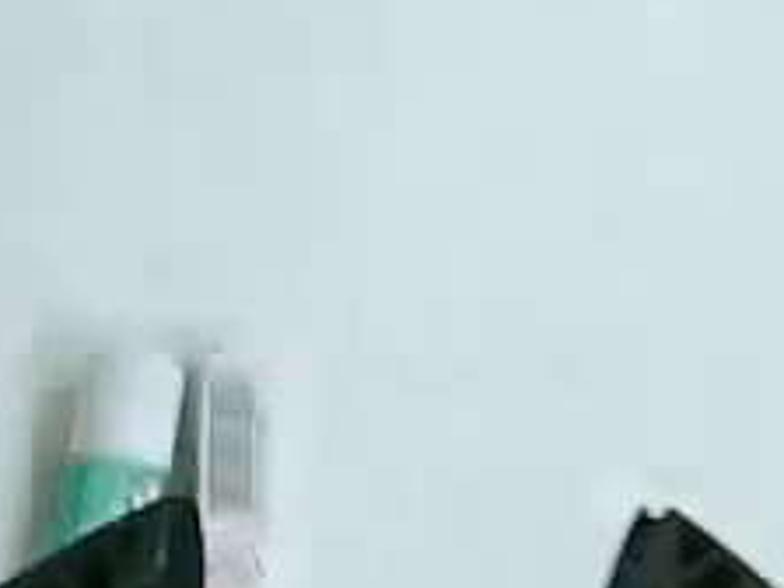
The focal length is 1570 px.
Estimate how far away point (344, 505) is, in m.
0.339
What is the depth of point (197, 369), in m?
0.336
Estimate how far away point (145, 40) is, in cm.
34.9
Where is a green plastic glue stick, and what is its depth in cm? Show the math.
Position in the image: (134, 386)
Edges: (70, 444), (169, 466)
Size in pixels = √((169 − 70)² + (466 − 444)²) = 101 px
Actual size ≈ 2.0 cm
Depth = focal length × actual size ÷ size in pixels = 1570 × 2.0 ÷ 101 = 31.1 cm
